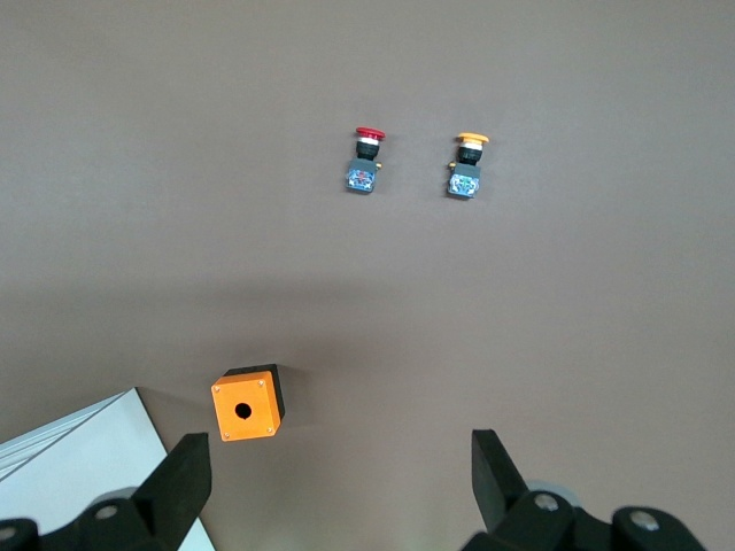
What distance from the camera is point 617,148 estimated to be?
56.5 cm

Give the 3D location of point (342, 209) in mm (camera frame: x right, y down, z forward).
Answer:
(-36, -90, 592)

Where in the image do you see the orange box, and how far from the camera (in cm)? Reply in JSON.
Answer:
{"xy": [247, 405], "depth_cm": 58.3}

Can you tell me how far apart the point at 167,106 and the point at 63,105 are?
5.59 inches

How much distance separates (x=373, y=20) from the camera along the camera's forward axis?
556 mm

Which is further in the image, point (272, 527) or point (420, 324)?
point (272, 527)

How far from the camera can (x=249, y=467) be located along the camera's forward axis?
0.651 meters

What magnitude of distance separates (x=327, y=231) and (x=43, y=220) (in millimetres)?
399

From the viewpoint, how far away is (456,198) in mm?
583

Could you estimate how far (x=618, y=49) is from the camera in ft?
1.798

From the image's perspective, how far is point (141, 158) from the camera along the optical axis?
59.4cm

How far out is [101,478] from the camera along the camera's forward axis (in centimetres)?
51.5

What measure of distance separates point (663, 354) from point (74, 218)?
0.831m

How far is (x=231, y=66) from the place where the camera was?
0.572 metres

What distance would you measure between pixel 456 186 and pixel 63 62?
1.772 ft

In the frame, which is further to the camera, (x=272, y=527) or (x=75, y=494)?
(x=272, y=527)

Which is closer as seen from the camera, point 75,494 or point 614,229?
point 75,494

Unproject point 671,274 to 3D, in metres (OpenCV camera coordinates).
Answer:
(0.400, -0.003, 0.585)
